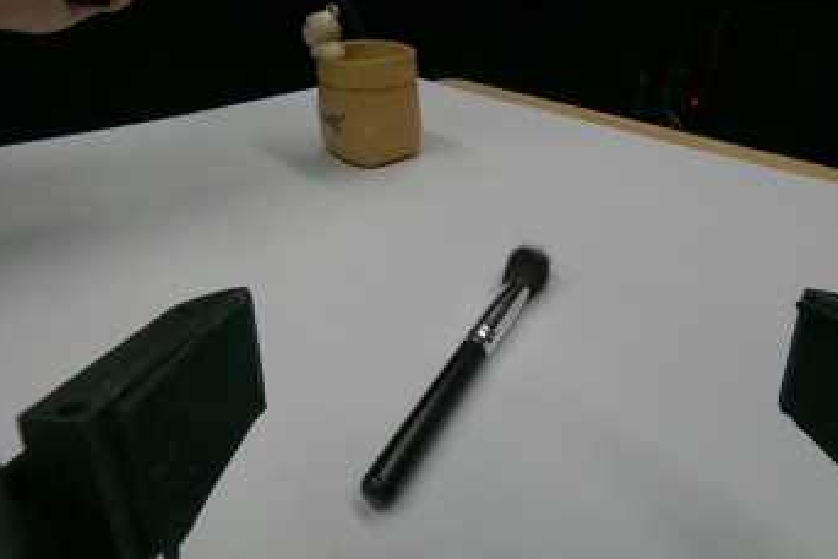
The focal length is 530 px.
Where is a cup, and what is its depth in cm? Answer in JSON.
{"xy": [371, 104], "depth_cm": 37.6}
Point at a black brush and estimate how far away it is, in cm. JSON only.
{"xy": [452, 378], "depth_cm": 19.4}
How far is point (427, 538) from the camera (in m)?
0.154
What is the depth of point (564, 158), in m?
0.414
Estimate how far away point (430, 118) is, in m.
0.495
